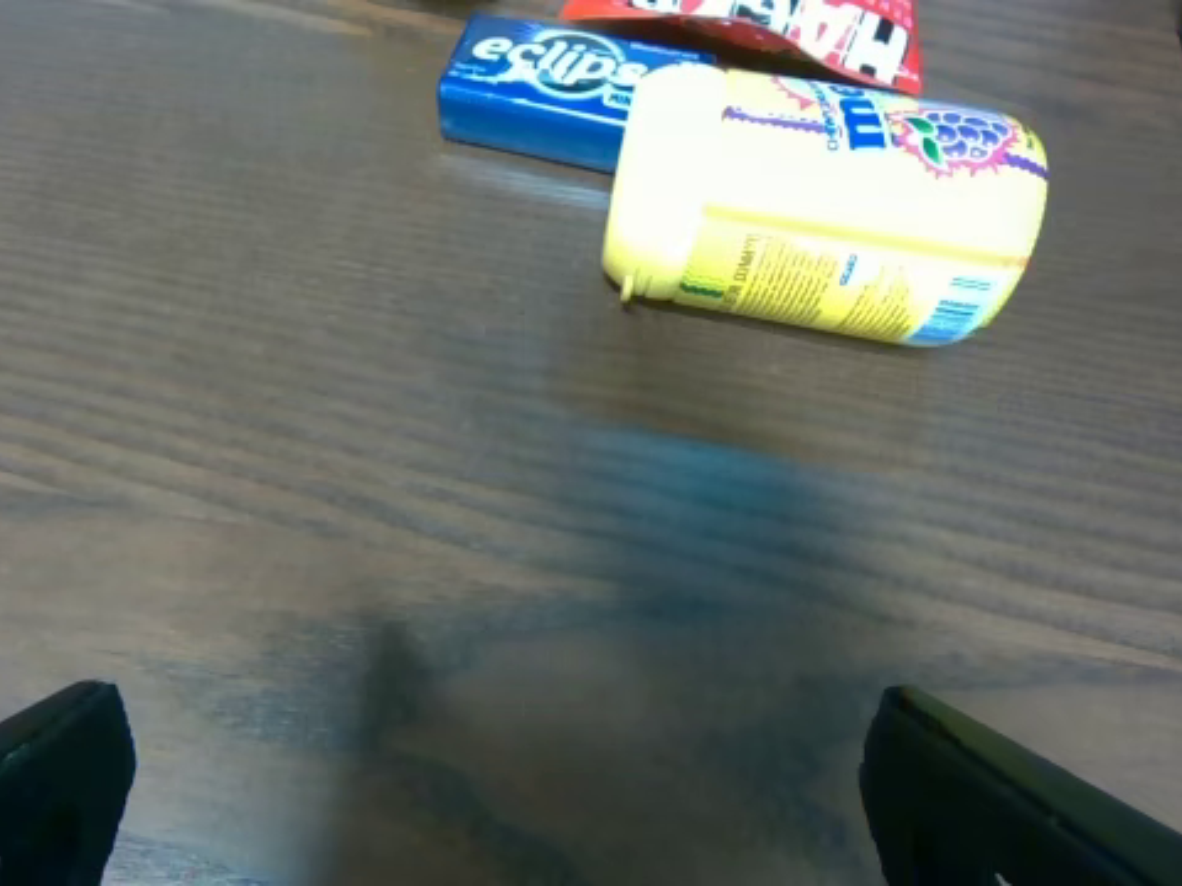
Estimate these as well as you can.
max dimension of the yellow bottle = 0.09 m
gripper opening for the yellow bottle = 0.05 m
